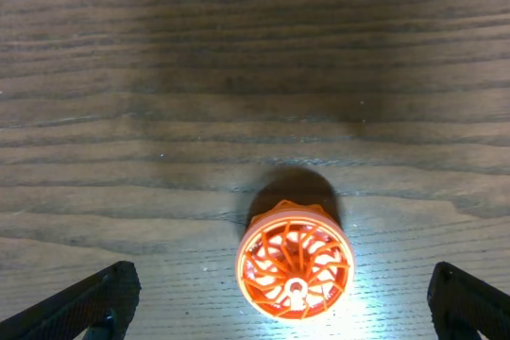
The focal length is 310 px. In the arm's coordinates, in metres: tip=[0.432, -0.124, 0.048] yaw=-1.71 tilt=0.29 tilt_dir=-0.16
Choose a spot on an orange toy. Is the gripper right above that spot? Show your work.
Orange toy: at (296, 263)
Where the gripper would land: (275, 239)
Error right in the image ≈ 0.008 m
Error up in the image ≈ -0.010 m
Image right, in the arm's axes = (cos(yaw), sin(yaw)) = (cos(-1.71), sin(-1.71)) = (-0.139, -0.990)
Image up, in the arm's axes = (-sin(yaw), cos(yaw)) = (0.990, -0.139)
Move = error right × image right + error up × image up = 0.008 × (-0.139, -0.990) + (-0.010) × (0.990, -0.139) = (-0.011, -0.007) m
Target = tip + move = (0.432, -0.124) + (-0.011, -0.007) = (0.421, -0.131) m
Length of the move = √((-0.011)² + (-0.007)²) = 0.013 m
Lined up (within 0.02 m)? 0.013 < 0.02, so yes
